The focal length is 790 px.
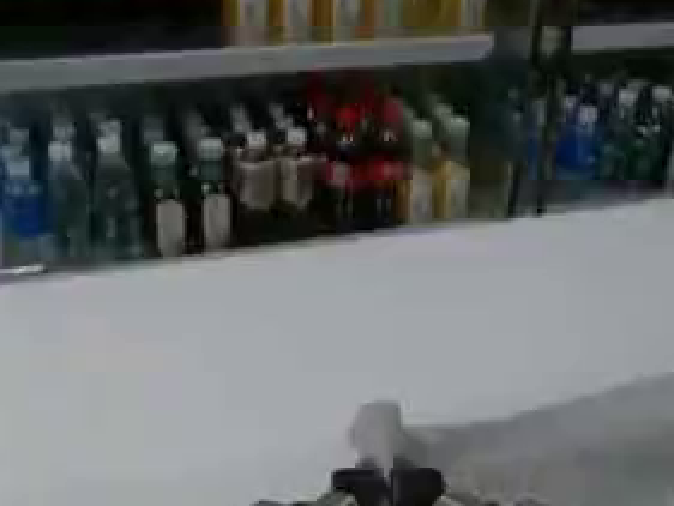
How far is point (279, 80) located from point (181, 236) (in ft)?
1.142

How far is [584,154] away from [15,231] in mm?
984

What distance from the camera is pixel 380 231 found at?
1.400m

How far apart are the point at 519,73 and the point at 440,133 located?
179mm

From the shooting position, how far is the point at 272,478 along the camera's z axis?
1.114 feet

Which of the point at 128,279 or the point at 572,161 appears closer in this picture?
the point at 128,279

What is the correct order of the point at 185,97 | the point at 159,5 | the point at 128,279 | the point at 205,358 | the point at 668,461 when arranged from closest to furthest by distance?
the point at 668,461 < the point at 205,358 < the point at 128,279 < the point at 159,5 < the point at 185,97

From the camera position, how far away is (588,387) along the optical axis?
1.318ft

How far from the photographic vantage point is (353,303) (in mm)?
464

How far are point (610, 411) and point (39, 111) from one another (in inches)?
45.83

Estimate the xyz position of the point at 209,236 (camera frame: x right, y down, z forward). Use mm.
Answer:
(-207, -26, 1293)

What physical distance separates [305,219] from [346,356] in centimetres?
94.1

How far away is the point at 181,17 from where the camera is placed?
1185 mm

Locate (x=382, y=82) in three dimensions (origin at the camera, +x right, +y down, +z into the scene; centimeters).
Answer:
(8.4, -31.0, 146.4)

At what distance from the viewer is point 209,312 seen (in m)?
0.452

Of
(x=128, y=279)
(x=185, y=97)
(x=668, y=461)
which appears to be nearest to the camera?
(x=668, y=461)

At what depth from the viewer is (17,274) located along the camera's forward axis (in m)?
1.202

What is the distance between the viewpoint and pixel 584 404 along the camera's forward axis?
390 millimetres

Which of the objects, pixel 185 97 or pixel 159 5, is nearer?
pixel 159 5

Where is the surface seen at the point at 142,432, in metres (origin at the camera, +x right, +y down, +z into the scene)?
(-0.090, 0.083, 0.362)

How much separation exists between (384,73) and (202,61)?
416mm

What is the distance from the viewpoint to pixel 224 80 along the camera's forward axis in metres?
1.407

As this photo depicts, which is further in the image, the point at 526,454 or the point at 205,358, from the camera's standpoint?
the point at 205,358
